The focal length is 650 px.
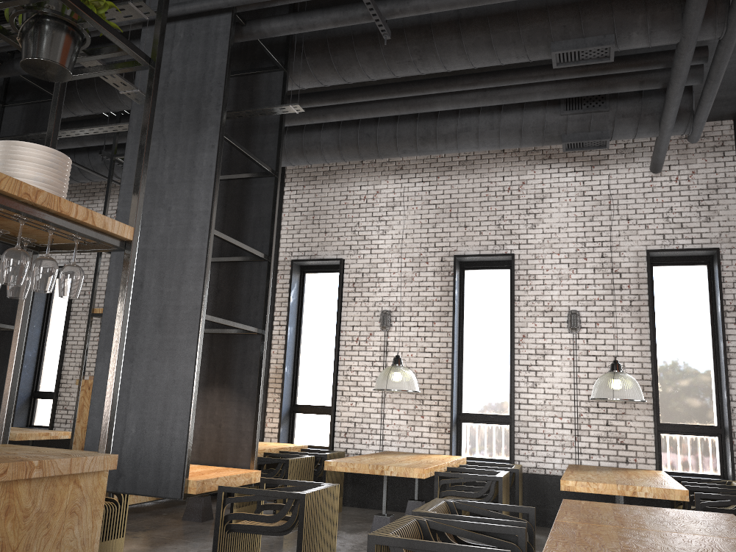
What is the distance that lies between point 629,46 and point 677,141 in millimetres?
3382

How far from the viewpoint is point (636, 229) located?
26.8 ft

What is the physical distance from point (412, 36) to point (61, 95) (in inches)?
128

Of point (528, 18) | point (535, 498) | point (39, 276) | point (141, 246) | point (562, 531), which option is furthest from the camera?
point (535, 498)

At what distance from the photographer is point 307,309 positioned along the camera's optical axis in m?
9.74

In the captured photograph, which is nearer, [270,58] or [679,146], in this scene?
[270,58]

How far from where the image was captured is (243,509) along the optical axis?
7025 mm

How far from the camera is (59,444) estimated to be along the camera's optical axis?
10.3m

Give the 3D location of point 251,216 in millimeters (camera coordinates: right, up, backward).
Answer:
(-1029, 525, -5729)

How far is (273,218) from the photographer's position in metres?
5.61

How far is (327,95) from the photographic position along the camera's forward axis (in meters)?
7.09

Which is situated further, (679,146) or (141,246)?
(679,146)

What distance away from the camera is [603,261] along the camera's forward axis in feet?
27.0

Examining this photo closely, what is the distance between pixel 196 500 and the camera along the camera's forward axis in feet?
23.3

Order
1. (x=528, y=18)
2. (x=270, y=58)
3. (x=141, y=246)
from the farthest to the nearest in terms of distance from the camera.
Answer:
(x=270, y=58), (x=528, y=18), (x=141, y=246)

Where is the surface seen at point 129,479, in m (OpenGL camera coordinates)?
(-1.62, -1.38, -4.45)

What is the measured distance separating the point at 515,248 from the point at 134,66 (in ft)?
20.7

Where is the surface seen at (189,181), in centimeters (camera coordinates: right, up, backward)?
(-132, 69, -479)

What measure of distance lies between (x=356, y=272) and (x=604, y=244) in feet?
11.0

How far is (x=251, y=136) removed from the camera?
5.90 metres

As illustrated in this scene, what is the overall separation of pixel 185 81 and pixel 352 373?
5.04m

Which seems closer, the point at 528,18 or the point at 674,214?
the point at 528,18

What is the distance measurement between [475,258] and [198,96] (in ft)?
15.9
